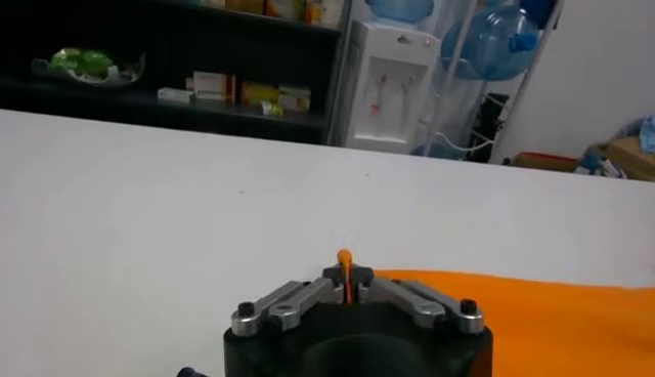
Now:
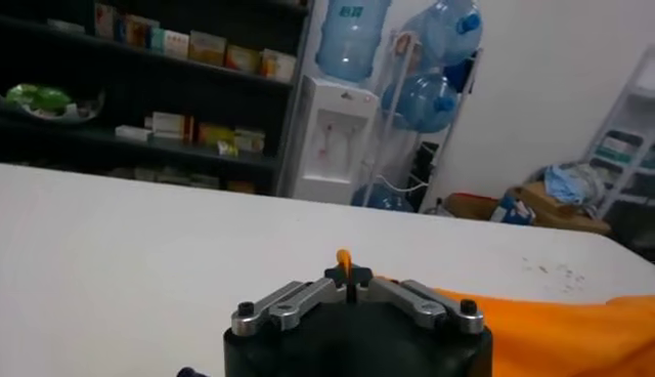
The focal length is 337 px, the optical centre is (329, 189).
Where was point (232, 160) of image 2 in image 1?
[277, 120]
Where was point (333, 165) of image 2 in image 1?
[386, 122]
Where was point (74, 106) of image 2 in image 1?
[115, 68]
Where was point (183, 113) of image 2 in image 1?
[225, 71]
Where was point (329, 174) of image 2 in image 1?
[382, 133]
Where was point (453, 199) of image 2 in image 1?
[522, 159]
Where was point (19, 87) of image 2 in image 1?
[63, 51]
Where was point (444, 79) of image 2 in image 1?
[522, 11]
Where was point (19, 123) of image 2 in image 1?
[66, 89]
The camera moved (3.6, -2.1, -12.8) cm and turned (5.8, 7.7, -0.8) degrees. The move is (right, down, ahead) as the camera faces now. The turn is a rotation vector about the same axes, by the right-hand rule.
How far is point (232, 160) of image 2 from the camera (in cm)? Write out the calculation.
Match in image 1: (277, 120)
Lens distortion: small
Without the rotation = (277, 120) rotated by (-5.8, -7.7, 0.8) degrees = (231, 152)
Shift in y = 152 - 160 = -8 px, too small to triangulate
Estimated depth ≈ 150.7 cm
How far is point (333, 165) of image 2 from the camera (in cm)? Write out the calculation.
Match in image 1: (386, 122)
Lens distortion: small
Without the rotation = (386, 122) rotated by (-5.8, -7.7, 0.8) degrees = (340, 158)
Shift in x = 340 - 333 = 7 px, too small to triangulate
Estimated depth ≈ 159.0 cm
